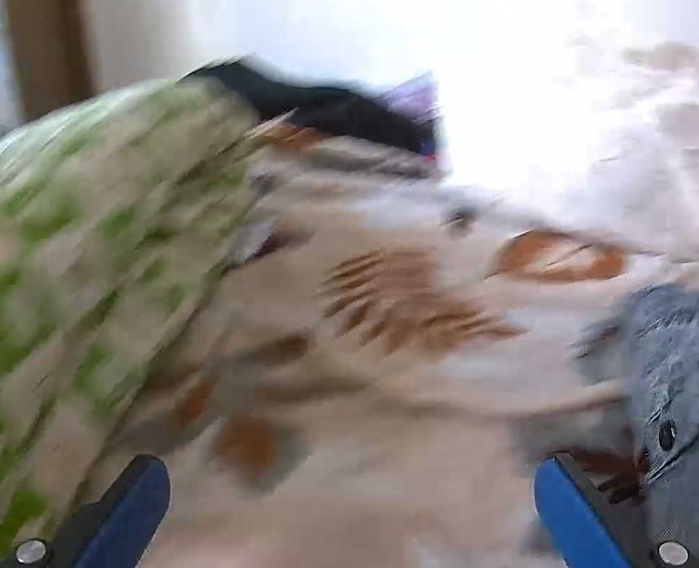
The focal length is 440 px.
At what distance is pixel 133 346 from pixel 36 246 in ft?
0.33

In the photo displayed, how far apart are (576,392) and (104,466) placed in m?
0.29

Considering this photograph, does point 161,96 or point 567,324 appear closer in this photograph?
point 161,96

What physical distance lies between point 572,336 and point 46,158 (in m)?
0.36

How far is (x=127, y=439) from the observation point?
8.63 inches

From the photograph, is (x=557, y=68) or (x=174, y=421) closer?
(x=174, y=421)

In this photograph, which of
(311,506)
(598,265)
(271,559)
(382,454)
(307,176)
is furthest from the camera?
(307,176)

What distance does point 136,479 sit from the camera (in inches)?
3.40

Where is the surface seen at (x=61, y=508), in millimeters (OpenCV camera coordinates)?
(-140, 104, 157)

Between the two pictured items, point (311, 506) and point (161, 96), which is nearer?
point (311, 506)

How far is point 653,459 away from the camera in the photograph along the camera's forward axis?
0.18m

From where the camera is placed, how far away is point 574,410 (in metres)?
0.23

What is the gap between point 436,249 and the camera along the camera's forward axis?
1.336 ft

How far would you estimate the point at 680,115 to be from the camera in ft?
1.29

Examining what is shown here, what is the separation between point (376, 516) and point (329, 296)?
0.18 metres

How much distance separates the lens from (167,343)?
0.28 meters

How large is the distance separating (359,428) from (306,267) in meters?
0.18

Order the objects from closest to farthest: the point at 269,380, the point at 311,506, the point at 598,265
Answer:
1. the point at 311,506
2. the point at 269,380
3. the point at 598,265

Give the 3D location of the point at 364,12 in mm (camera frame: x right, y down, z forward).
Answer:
(29, -519, 722)

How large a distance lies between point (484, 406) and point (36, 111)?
1.01 metres

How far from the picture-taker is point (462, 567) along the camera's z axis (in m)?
0.16

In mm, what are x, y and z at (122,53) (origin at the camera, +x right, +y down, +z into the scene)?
(-557, -592, 883)

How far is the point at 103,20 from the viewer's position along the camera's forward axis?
79.7 centimetres
